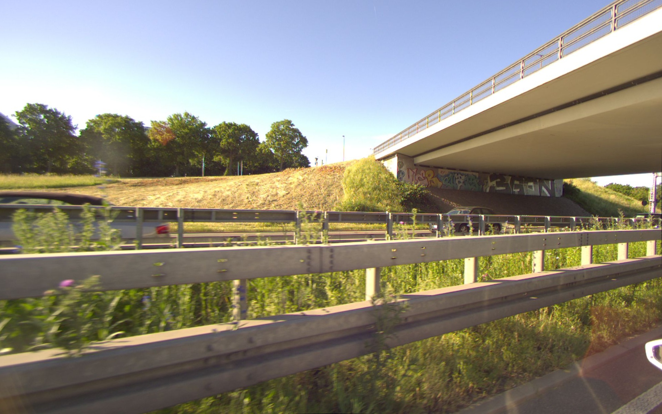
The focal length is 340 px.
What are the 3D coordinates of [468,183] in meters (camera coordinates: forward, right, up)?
(41.41, 16.50, 3.07)

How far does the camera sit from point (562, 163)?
32.3 m

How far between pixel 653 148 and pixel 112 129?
258 ft

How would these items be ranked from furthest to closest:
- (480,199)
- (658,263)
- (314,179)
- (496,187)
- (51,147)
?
(51,147) → (496,187) → (480,199) → (314,179) → (658,263)

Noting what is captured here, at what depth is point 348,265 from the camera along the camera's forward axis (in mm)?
2473

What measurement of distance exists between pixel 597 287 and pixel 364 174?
29573 millimetres

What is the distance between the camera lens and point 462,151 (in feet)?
89.5

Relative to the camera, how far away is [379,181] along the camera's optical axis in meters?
32.5

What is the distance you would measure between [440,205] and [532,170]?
17.5 m

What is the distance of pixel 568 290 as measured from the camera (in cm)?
384

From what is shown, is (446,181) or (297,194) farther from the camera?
(446,181)

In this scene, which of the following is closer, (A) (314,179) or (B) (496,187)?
(A) (314,179)

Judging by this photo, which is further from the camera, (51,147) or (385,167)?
(51,147)

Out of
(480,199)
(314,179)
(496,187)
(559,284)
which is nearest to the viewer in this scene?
(559,284)

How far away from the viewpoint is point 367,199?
27.5 m

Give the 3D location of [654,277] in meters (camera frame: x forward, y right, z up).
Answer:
(6.19, 5.85, -1.18)

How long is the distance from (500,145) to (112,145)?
6852 cm

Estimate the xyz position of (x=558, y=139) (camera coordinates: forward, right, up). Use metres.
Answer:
(20.88, 13.84, 4.12)

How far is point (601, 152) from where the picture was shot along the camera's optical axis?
2577 centimetres

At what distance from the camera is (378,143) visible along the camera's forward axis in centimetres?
4033

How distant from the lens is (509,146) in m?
24.2

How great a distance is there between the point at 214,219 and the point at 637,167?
145ft

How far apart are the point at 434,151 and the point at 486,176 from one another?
1667 centimetres
